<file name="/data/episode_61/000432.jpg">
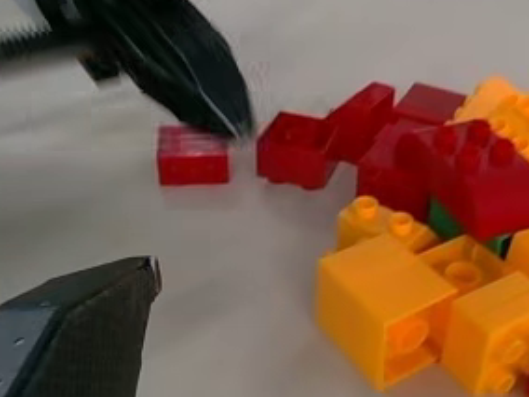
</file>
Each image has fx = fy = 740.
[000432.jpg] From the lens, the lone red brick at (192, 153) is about 320mm away.
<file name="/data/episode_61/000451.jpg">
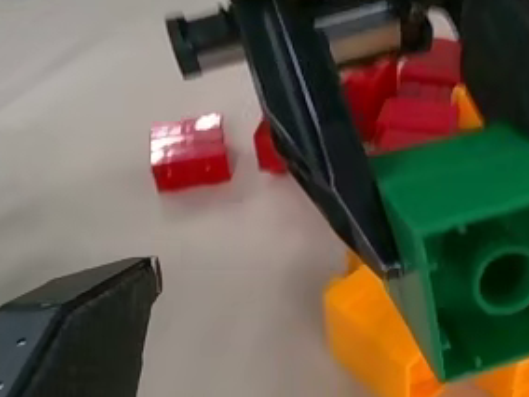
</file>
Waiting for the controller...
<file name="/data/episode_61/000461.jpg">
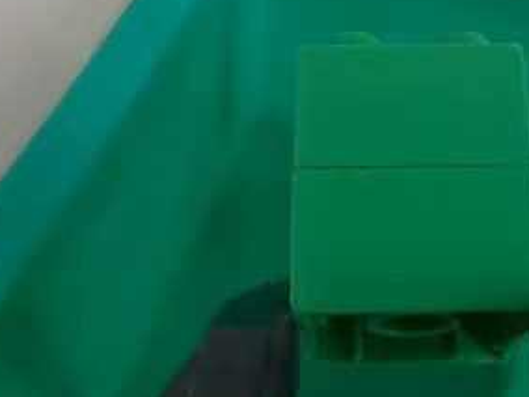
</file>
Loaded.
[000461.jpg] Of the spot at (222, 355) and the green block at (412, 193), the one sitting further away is the green block at (412, 193).
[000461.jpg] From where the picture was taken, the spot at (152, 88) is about 137mm away.
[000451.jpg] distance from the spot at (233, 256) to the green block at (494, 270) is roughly 156mm
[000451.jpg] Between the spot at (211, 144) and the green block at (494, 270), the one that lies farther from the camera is the spot at (211, 144).
